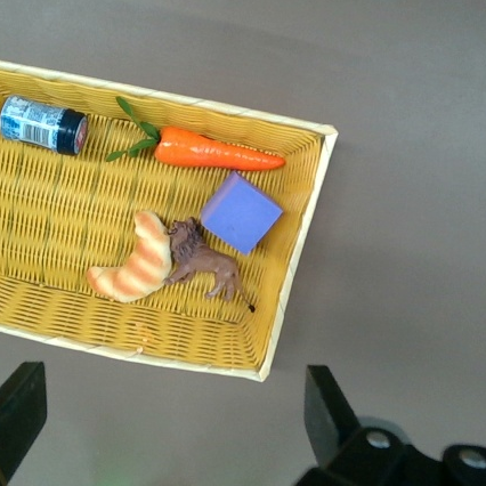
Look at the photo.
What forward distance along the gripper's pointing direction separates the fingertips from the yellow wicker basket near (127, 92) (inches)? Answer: roughly 11.3 in
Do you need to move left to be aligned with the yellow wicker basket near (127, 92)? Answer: yes
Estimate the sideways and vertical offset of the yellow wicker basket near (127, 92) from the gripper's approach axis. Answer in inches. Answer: left: 2.6 in, up: 5.8 in
